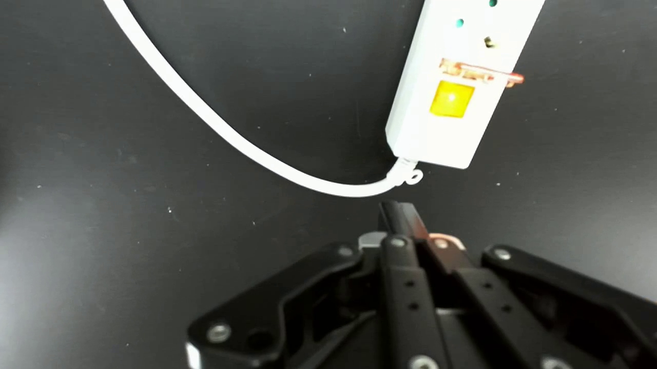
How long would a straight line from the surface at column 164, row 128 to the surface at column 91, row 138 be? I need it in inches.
About 2.1 in, straight-line.

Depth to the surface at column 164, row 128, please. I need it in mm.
I'd say 260 mm.

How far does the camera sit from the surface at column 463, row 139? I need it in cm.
The camera is 22.5 cm from the surface at column 463, row 139.

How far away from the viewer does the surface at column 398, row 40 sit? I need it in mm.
About 231 mm.

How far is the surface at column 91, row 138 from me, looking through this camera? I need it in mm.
The camera is 262 mm from the surface at column 91, row 138.

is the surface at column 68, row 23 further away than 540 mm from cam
Nope.

